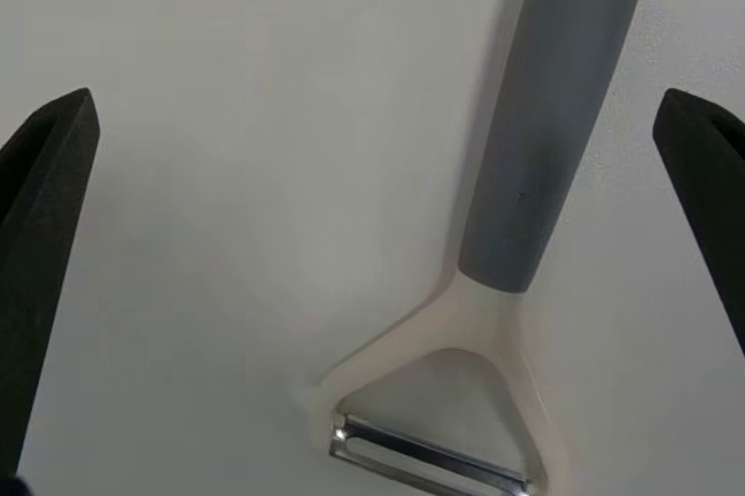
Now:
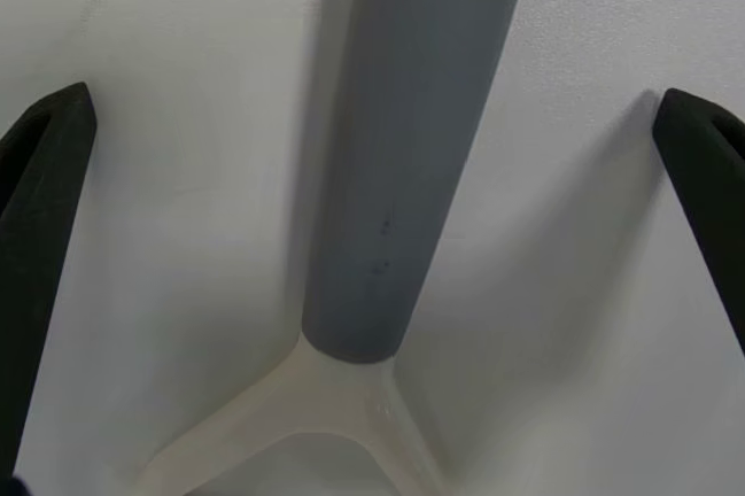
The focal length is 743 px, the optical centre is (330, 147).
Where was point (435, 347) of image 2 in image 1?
[554, 311]
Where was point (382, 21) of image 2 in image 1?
[533, 45]
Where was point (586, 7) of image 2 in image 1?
[680, 59]
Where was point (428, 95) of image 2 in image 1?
[560, 95]
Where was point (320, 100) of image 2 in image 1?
[484, 111]
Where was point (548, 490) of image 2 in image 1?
[641, 456]
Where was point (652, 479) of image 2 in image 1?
[734, 460]
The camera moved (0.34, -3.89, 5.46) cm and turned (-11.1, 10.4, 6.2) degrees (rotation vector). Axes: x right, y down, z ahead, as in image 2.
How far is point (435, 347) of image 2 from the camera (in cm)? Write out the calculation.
Same point in image 1: (554, 311)
Lens distortion: small
Corrected for the turn = (554, 311) rotated by (11.1, -10.4, -6.2) degrees = (418, 145)
Parallax in y = 145 - 347 = -202 px
Pixels from centre = 145 - 147 = -2 px
Depth = (focal length × move down - pixels from centre × move ahead) / parallax = (743 × (-3.89) - (-2) × 5.46) / (-202) = (-2890.27 - (-10.92)) / (-202) = -2879.35 / (-202) = 14.3 cm
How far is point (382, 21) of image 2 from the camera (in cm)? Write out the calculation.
Same point in image 1: (533, 45)
Lens distortion: small
Corrected for the turn = (533, 45) rotated by (11.1, -10.4, -6.2) degrees = (379, -117)
Parallax in y = -117 - 21 = -138 px
Pixels from centre = -117 - 147 = -264 px
Depth = (focal length × move down - pixels from centre × move ahead) / parallax = (743 × (-3.89) - (-264) × 5.46) / (-138) = (-2890.27 - (-1441.44)) / (-138) = -1448.83 / (-138) = 10.5 cm
